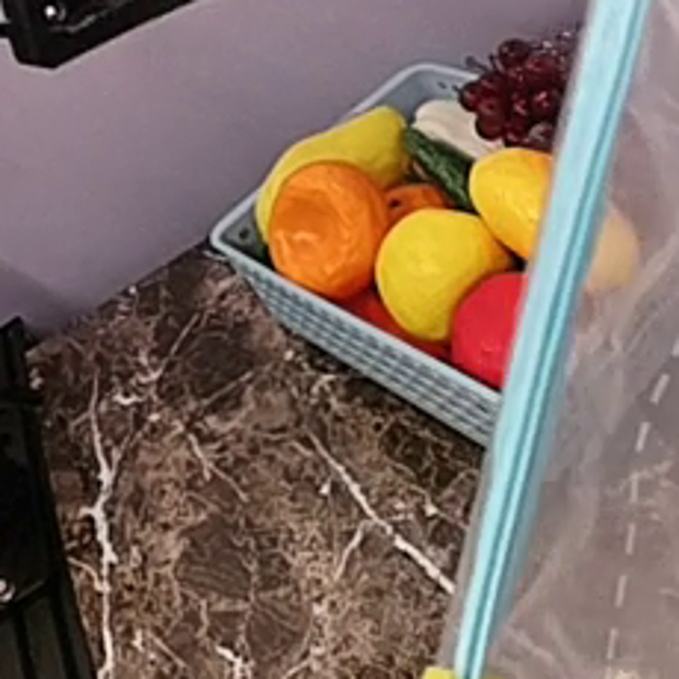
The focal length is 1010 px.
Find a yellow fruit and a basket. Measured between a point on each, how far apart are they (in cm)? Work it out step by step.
Yellow fruit: pixel (435, 252), depth ≈ 54.9 cm
Basket: pixel (388, 361), depth ≈ 57.0 cm
Gap in the image plane ≈ 6.5 cm
Depth gap = 57.0 − 54.9 = 2.1 cm
Straight-line distance = √(gap in the image plane² + depth gap²) = √(6.5² + 2.1²) = 6.8 cm
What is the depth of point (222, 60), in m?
0.789
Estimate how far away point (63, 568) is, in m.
0.614
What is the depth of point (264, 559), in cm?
56.6
